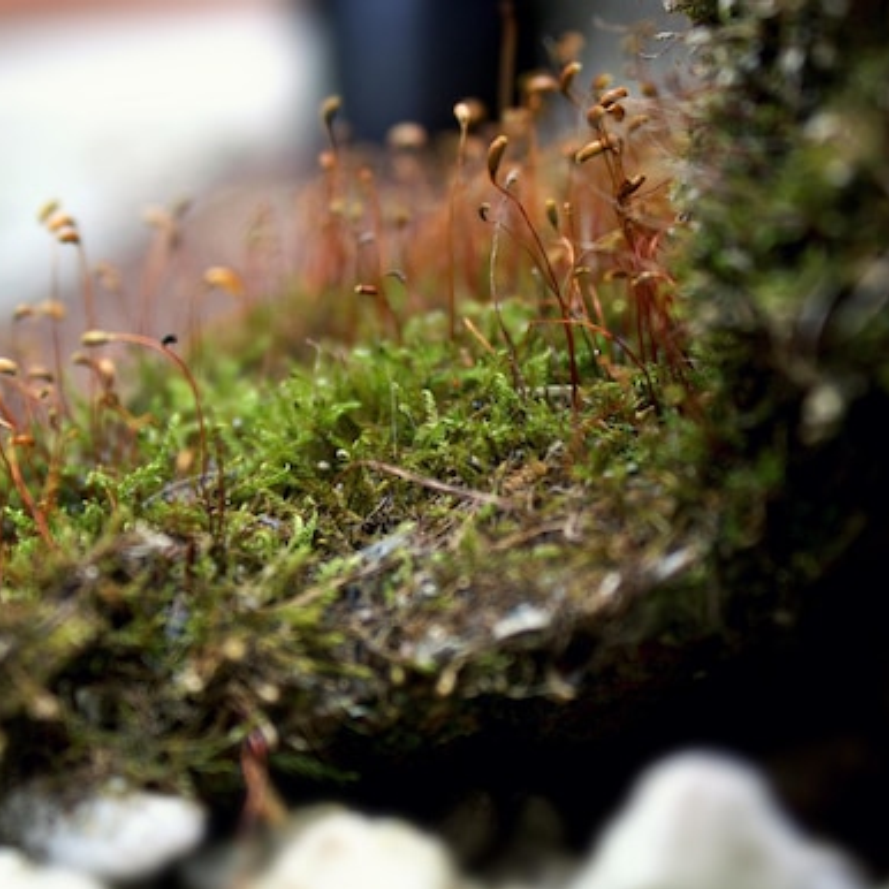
Input: For my depth test, please say which of point 157,388 and the small twig at 436,484 is the farther object.
(A) the small twig at 436,484
(B) point 157,388
Output: B
Input: From where this photo was taken, how far away is the white stone at 100,830?
(A) 9.2 cm
(B) 24.2 cm
(C) 15.0 cm
Output: C
Input: What depth does the camera see the moss clump at 305,533 at?
(A) 8.5 cm
(B) 16.6 cm
(C) 4.3 cm
(D) 32.6 cm
Output: B
Input: What's the distance to point 293,682 from the camera position?
(A) 38.7 cm
(B) 24.4 cm
(C) 15.4 cm
Output: C
Input: What's the range from the camera to point 447,636?
(A) 15.3 cm
(B) 7.0 cm
(C) 3.2 cm
Output: A
